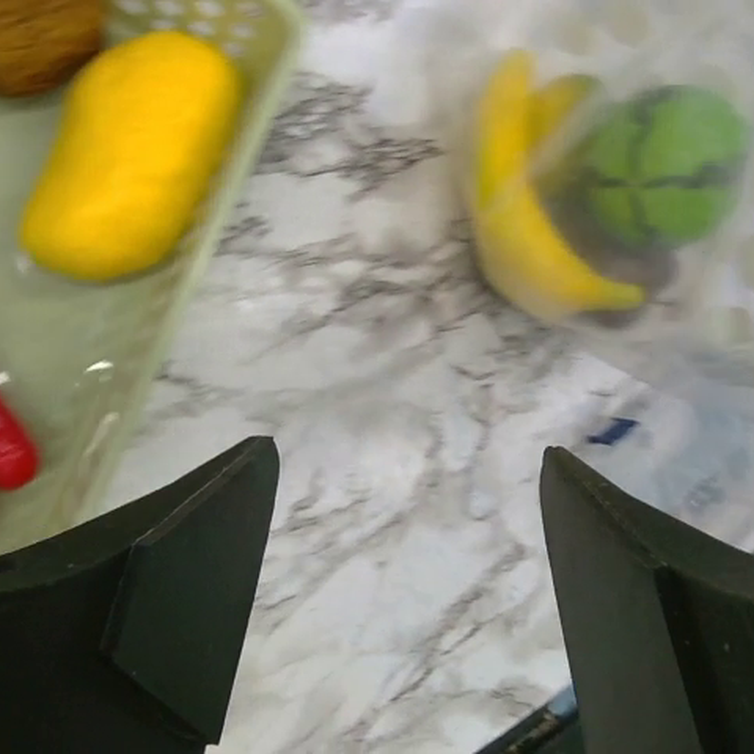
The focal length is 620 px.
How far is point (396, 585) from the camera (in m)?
0.368
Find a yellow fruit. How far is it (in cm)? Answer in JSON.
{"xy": [151, 109], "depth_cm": 24.5}
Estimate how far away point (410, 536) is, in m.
0.372
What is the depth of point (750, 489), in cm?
53.3
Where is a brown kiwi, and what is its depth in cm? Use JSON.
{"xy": [14, 47], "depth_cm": 23.5}
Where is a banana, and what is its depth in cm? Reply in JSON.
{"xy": [525, 258], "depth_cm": 31.9}
